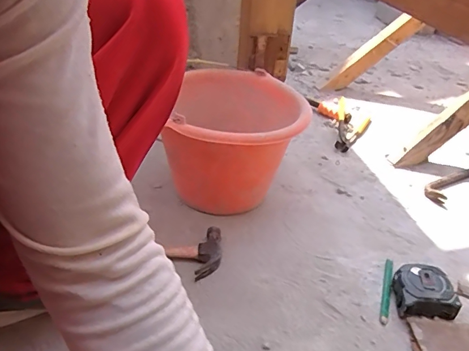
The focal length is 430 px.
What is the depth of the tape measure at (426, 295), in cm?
65.2
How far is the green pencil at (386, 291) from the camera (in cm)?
67.7
